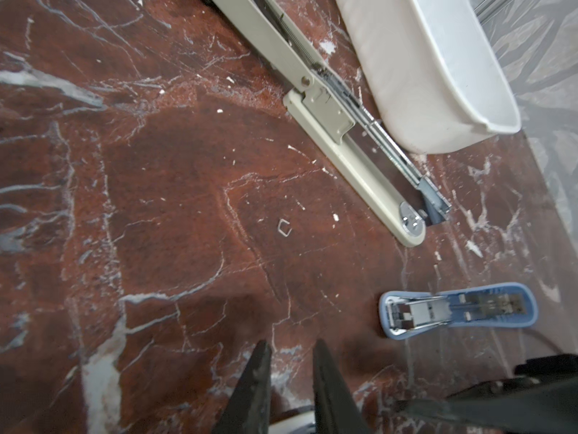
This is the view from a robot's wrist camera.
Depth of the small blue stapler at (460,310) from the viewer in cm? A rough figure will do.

17

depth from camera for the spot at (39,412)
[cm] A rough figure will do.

8

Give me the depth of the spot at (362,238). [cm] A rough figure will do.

18

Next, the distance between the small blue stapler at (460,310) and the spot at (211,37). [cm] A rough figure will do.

24

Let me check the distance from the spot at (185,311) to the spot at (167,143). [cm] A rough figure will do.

8

